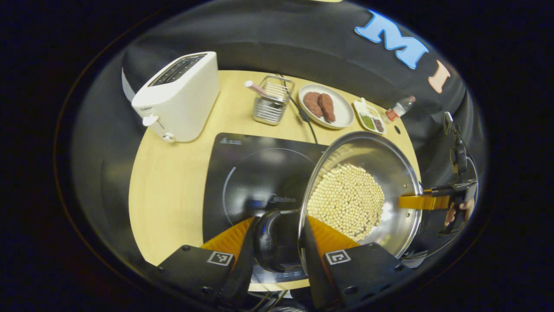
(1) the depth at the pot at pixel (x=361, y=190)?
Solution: about 21.2 centimetres
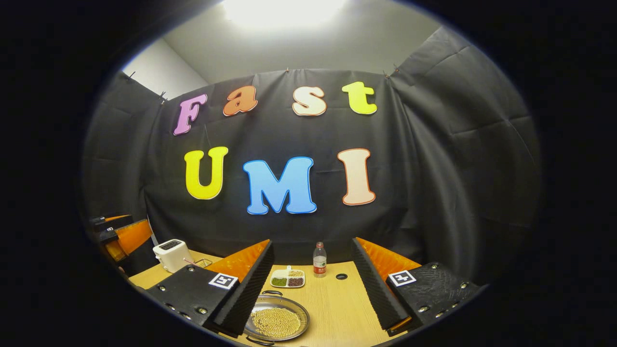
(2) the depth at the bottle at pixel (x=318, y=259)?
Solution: about 59.3 centimetres
